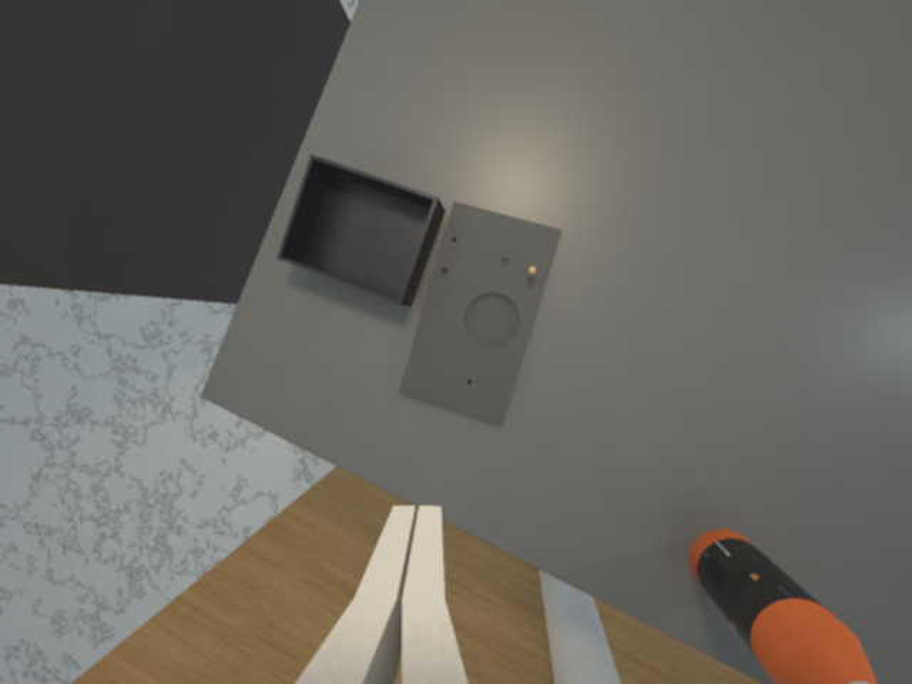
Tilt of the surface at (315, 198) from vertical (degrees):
1
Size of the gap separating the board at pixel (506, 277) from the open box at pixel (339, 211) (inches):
0.2
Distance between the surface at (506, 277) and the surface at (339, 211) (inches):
6.3
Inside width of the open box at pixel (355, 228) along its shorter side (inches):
3.3
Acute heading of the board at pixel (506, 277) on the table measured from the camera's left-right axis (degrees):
74
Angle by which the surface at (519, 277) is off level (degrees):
0
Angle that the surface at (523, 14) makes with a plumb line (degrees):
90
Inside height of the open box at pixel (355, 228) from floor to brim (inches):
1.4
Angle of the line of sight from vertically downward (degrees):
7
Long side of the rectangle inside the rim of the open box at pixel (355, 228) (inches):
4.1
